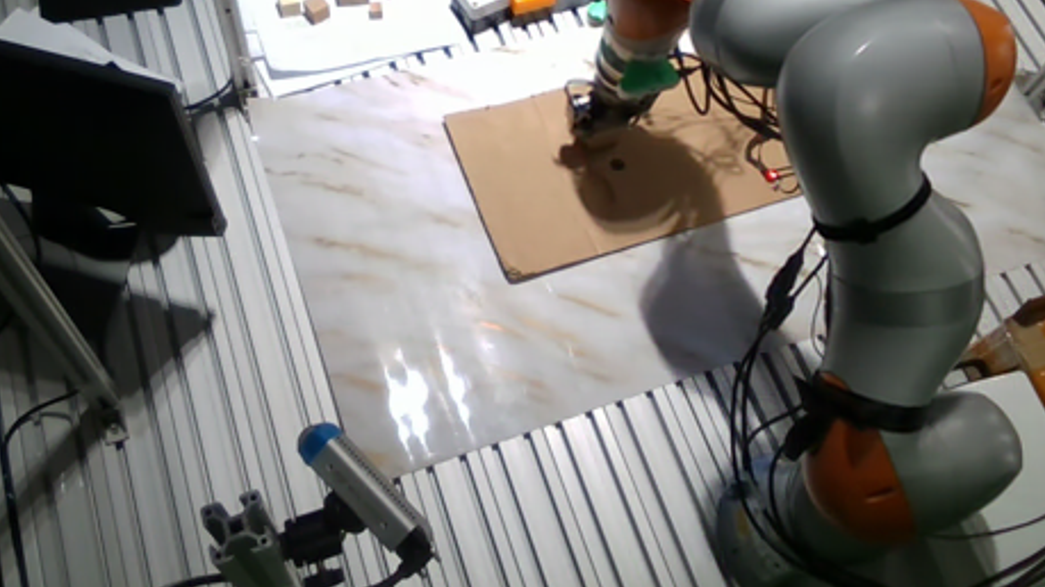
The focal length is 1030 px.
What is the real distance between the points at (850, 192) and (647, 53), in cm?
47.0
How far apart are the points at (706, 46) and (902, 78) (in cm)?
26.4
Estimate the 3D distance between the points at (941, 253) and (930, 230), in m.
0.025
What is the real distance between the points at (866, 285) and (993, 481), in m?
0.235
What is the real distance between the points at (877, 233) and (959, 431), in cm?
23.3
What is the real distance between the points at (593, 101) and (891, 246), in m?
0.630
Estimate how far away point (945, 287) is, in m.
0.906
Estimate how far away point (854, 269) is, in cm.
93.2
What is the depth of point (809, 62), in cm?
86.4
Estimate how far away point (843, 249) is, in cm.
93.3
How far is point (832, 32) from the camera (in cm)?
87.0
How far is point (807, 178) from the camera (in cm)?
90.5
